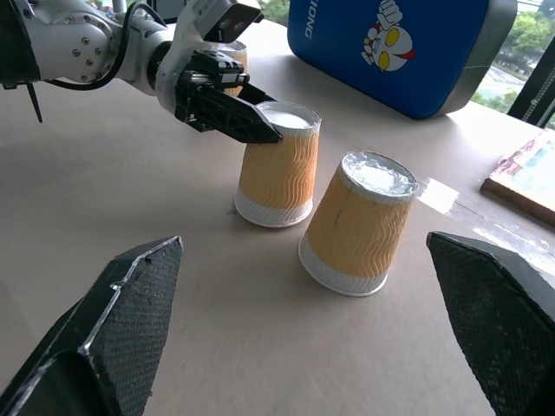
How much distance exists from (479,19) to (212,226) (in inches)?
16.46

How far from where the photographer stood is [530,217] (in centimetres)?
36.1

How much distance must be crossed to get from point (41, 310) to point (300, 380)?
6.26 inches

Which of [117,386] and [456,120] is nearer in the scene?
[117,386]

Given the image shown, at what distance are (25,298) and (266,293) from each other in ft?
0.493

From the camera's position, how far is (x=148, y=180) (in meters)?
0.312

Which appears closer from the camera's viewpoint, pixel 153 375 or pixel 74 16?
pixel 153 375

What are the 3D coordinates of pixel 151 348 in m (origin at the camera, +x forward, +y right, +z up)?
(0.077, -0.028, -0.032)

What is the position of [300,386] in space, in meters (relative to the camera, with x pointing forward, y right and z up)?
(0.191, 0.016, -0.101)

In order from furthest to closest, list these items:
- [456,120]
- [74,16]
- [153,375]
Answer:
[456,120] → [74,16] → [153,375]

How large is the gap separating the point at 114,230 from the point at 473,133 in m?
0.505

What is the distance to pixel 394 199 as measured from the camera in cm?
21.4

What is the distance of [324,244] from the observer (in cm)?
24.4

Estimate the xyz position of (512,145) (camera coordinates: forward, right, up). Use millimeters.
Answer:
(497, 353, 93)

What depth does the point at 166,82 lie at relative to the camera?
0.281 metres

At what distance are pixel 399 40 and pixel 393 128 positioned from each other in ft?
0.458

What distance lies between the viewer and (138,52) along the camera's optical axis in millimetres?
301

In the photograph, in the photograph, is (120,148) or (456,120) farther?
(456,120)

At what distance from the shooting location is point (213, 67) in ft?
0.910

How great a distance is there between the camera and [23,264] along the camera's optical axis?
0.738 feet

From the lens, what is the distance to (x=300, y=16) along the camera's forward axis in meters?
0.622

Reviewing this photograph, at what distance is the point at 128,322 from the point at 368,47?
58.3 centimetres

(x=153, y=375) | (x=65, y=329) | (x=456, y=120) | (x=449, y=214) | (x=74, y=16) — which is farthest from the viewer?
(x=456, y=120)
